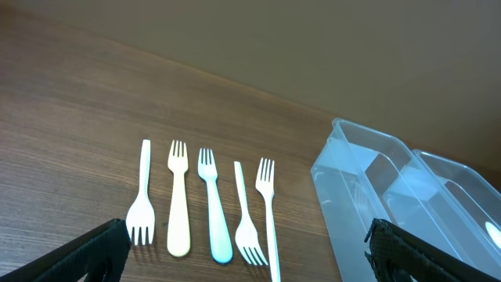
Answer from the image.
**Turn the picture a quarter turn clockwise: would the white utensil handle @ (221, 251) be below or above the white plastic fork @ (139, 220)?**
below

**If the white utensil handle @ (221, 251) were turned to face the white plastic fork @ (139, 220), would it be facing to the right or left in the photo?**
left

